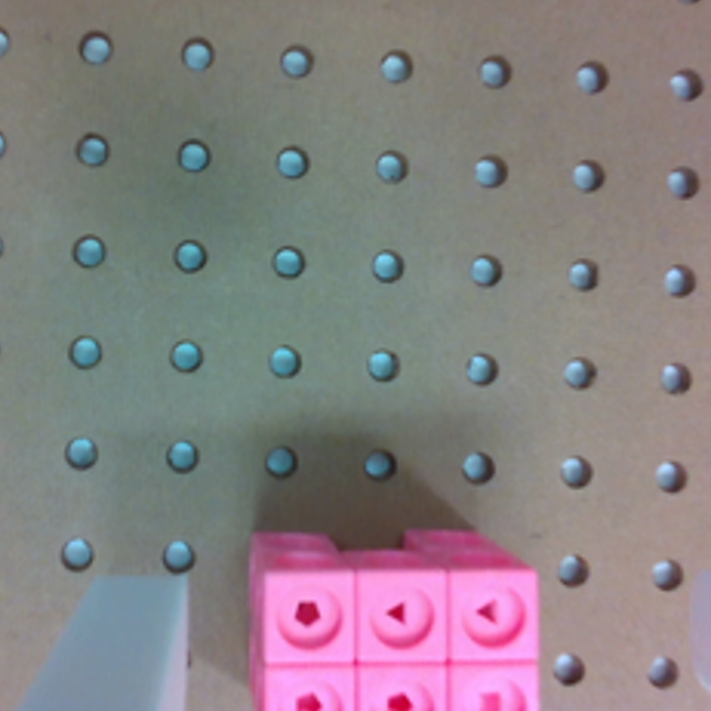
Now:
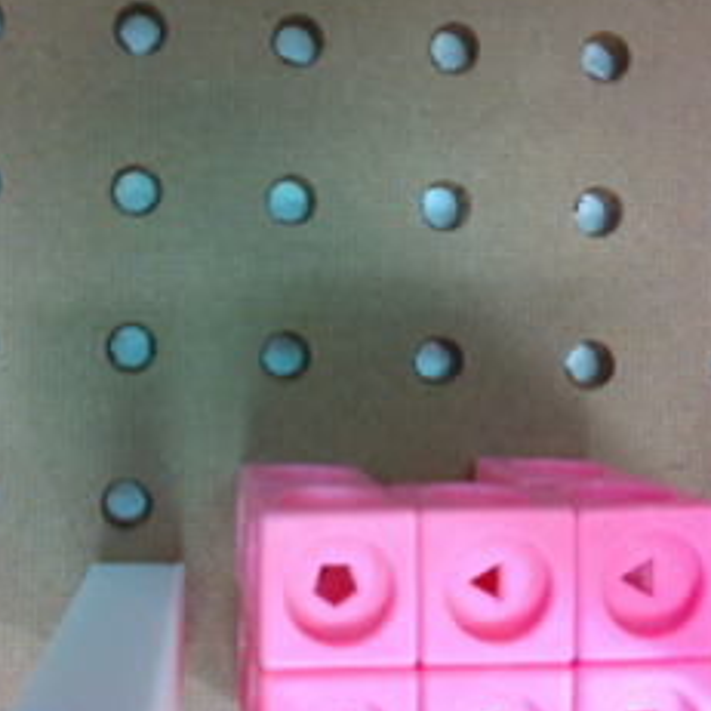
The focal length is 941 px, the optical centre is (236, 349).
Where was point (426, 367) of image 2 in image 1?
[372, 469]
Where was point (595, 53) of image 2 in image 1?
[480, 267]
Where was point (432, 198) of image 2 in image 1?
[376, 359]
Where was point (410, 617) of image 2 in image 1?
[350, 633]
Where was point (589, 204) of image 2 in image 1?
[477, 364]
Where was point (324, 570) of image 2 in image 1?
[301, 605]
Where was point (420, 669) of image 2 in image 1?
[356, 664]
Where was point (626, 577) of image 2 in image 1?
[479, 611]
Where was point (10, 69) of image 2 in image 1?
[109, 282]
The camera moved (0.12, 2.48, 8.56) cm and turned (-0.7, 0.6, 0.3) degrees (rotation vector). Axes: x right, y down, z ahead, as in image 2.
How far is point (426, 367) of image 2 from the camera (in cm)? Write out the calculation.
In image 1: (372, 469)
Lens distortion: small
Without the rotation = (372, 469) rotated by (0.7, -0.6, -0.3) degrees = (362, 456)
Shift in y = 456 − 367 = 89 px
Pixels from centre = 456 − 349 = 107 px
Depth = (focal length × move down − pixels from centre × move ahead) ÷ shift = (941 × 2.48 − 107 × 8.56) ÷ 89 = (2333.68 − 915.92) ÷ 89 = 1417.76 ÷ 89 = 15.9 cm
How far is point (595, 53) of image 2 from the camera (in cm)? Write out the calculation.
In image 1: (480, 267)
Lens distortion: small
Without the rotation = (480, 267) rotated by (0.7, -0.6, -0.3) degrees = (469, 254)
Shift in y = 254 − 53 = 201 px
Pixels from centre = 254 − 349 = -95 px
Depth = (focal length × move down − pixels from centre × move ahead) ÷ shift = (941 × 2.48 − (-95) × 8.56) ÷ 201 = (2333.68 − (-813.2)) ÷ 201 = 3146.88 ÷ 201 = 15.7 cm
